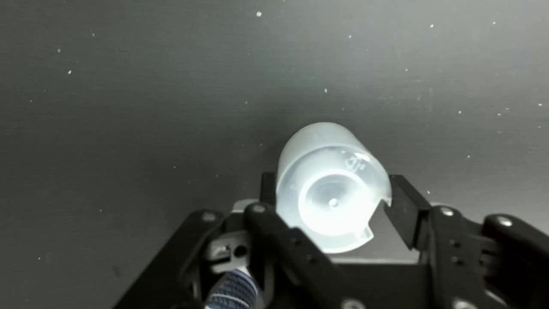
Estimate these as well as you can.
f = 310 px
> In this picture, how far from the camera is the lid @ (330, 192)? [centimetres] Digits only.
16
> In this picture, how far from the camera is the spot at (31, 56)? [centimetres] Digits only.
19
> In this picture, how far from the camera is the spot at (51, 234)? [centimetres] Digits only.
23
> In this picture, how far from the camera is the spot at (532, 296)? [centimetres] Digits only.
11
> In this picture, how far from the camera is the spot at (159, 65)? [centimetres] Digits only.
19
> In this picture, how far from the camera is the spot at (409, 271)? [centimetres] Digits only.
9
